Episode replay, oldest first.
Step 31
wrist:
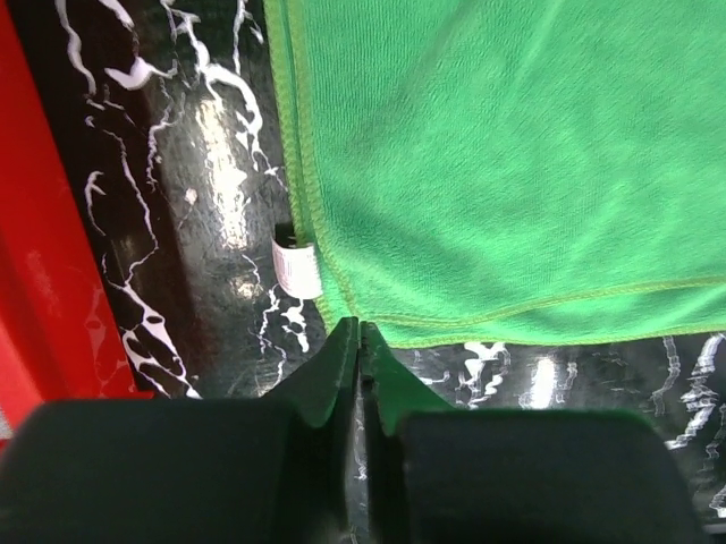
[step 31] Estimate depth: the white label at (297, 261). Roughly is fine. The white label at (297, 261) sits about 19 centimetres away.
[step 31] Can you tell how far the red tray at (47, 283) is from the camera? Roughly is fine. It's about 14 centimetres away.
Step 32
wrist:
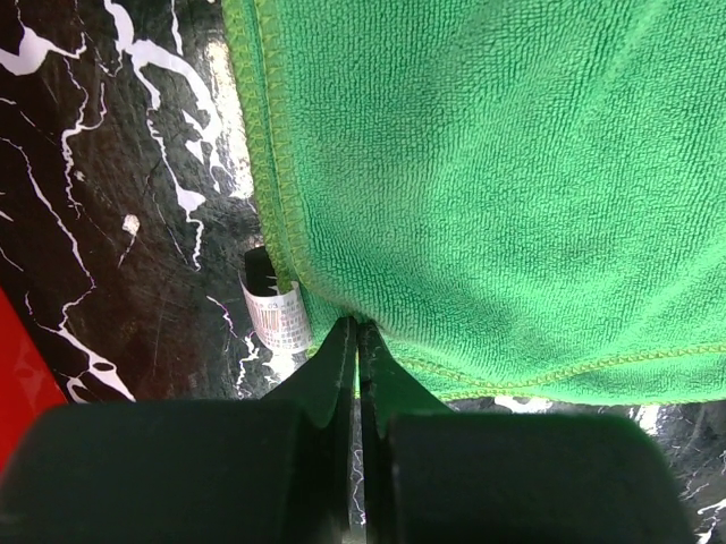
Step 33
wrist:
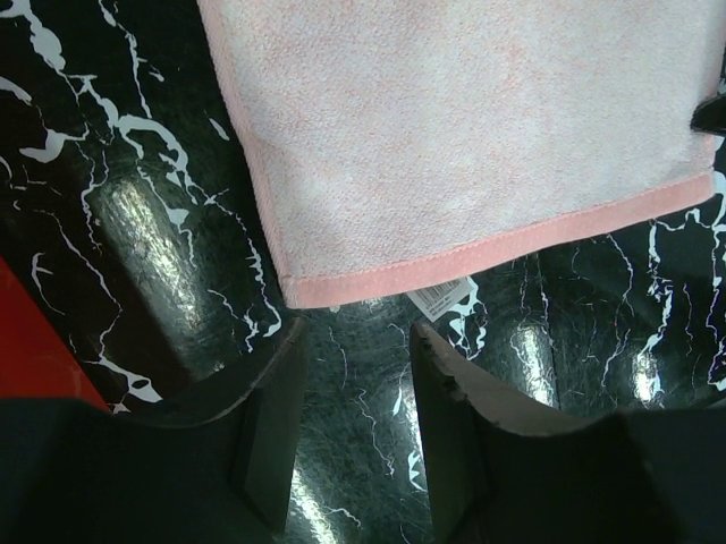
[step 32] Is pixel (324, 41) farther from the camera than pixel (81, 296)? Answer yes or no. No.
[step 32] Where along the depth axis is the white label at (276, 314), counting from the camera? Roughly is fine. The camera is 14 centimetres from the white label at (276, 314).
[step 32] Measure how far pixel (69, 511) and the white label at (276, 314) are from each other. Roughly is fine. They're about 11 centimetres apart.
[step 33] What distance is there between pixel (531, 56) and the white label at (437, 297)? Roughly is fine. It's about 12 centimetres.
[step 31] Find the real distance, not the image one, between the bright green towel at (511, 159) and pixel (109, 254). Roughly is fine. Approximately 18 centimetres.
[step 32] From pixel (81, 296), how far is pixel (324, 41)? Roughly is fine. 11 centimetres
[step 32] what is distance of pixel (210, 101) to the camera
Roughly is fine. Estimated at 11 centimetres.
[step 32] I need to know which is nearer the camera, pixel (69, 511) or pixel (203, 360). That would be pixel (69, 511).
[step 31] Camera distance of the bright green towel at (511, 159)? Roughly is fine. 18 centimetres from the camera.
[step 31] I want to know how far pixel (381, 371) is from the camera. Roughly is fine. It's 10 centimetres away.
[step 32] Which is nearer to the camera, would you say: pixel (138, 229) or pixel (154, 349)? Pixel (138, 229) sits closer.
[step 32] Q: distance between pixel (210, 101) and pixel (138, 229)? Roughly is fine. I'd say 5 centimetres.
